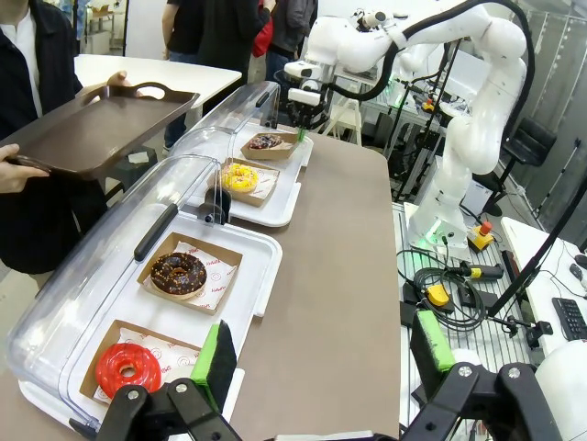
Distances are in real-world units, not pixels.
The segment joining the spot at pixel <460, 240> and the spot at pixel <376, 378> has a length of 700mm.
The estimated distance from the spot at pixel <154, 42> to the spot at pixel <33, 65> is 2234mm.
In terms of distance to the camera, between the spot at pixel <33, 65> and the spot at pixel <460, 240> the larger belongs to the spot at pixel <460, 240>.
